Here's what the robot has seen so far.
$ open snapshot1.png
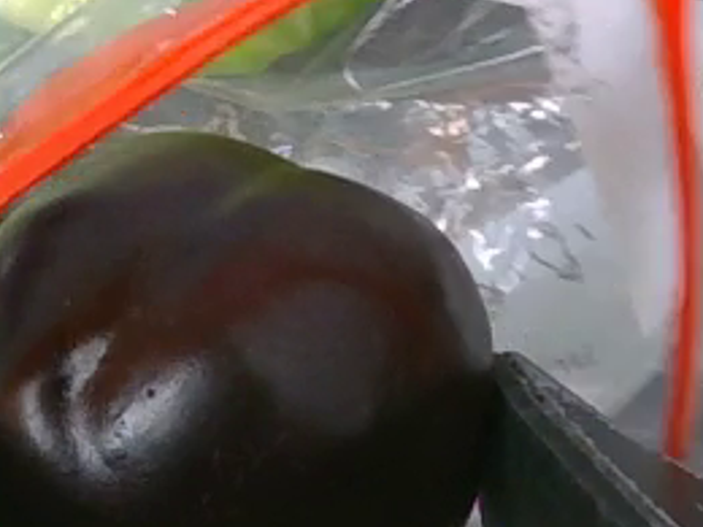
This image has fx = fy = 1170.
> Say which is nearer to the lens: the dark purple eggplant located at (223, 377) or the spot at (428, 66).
dark purple eggplant located at (223, 377)
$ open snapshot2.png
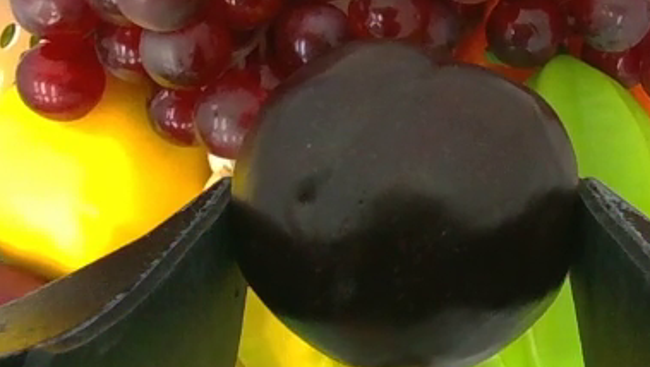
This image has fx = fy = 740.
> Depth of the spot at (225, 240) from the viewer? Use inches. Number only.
5.0
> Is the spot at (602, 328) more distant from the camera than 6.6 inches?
No.
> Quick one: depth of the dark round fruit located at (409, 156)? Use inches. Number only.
4.5
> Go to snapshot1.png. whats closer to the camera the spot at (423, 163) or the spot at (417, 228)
spot at (417, 228)
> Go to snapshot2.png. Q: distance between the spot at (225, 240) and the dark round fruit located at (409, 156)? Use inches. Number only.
1.3
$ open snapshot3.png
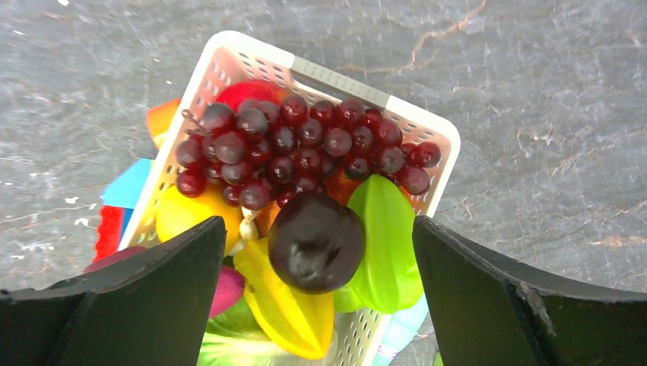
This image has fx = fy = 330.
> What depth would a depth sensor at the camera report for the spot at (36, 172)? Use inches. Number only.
13.0
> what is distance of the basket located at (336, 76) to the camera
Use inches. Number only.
9.9
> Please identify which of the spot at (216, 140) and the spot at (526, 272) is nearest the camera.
spot at (526, 272)
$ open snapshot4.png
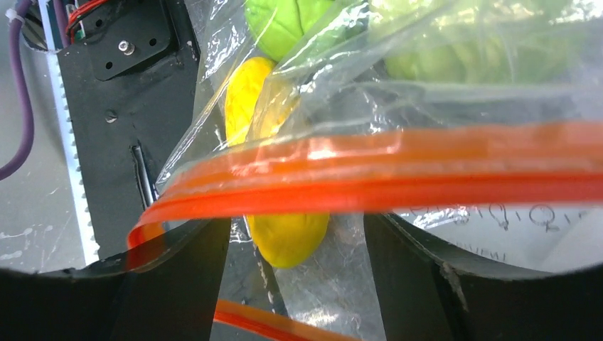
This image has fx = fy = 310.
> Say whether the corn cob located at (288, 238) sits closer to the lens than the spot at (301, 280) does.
Yes.
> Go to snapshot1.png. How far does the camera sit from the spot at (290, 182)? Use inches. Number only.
5.0
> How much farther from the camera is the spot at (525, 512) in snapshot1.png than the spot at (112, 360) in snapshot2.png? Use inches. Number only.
1.5
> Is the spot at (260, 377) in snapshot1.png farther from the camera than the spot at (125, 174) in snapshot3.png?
No.
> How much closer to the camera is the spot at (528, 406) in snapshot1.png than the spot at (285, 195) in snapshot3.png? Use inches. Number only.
4.6
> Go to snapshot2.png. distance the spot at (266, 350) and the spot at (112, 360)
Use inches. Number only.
4.4
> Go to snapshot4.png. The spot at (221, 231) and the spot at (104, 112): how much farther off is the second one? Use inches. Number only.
4.0
